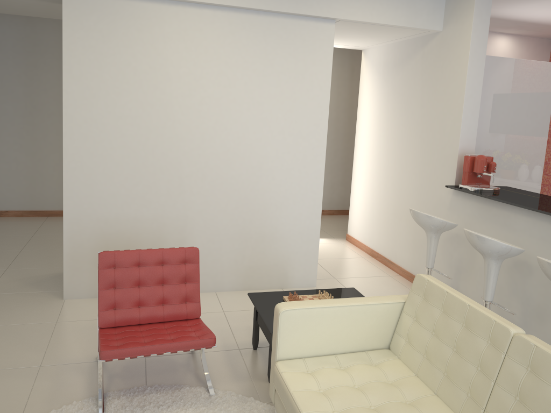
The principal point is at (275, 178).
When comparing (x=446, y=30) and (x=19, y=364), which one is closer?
(x=19, y=364)

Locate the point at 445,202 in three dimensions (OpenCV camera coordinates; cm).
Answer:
(173, 25, 486)

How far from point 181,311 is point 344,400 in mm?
1436

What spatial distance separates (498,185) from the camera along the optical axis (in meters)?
5.08

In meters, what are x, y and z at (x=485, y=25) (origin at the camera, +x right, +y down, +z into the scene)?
(2.01, -1.47, 4.55)

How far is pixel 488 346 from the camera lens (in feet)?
7.32

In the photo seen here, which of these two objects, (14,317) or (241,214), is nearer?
(14,317)

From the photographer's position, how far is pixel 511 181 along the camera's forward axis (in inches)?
202

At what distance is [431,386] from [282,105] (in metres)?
2.96

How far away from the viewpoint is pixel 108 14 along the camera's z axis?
13.6 feet

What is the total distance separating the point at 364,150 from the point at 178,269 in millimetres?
3873

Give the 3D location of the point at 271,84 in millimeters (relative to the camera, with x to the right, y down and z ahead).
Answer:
(-39, -917, 4633)

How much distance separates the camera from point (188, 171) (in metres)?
4.53

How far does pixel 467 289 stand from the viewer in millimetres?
4511

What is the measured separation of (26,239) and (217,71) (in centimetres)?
368

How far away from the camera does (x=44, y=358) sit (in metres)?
3.39

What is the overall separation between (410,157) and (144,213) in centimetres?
302

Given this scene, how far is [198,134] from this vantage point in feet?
14.8

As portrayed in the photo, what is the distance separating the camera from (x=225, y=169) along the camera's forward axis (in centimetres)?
463

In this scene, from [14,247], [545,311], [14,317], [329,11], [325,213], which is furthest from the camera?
[325,213]

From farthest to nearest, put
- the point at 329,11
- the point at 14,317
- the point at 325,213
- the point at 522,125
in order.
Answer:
the point at 325,213
the point at 522,125
the point at 329,11
the point at 14,317

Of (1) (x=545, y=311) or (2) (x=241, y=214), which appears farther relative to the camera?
(2) (x=241, y=214)

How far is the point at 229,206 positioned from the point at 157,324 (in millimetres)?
1623
